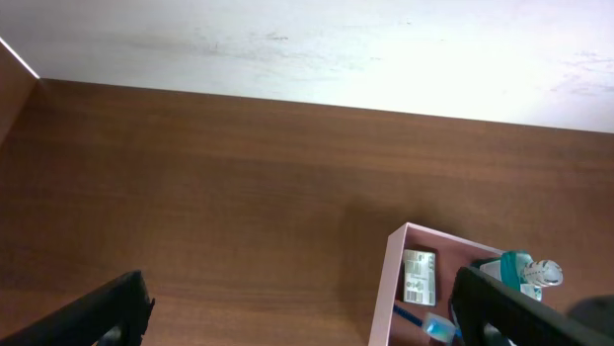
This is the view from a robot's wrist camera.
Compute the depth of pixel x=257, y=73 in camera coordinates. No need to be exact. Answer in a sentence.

The depth of pixel x=257, y=73 is 640 mm.

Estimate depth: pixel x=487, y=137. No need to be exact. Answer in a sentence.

The scene depth at pixel x=487, y=137 is 704 mm.

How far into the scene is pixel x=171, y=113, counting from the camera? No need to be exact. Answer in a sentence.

Pixel x=171, y=113 appears at a camera distance of 676 mm.

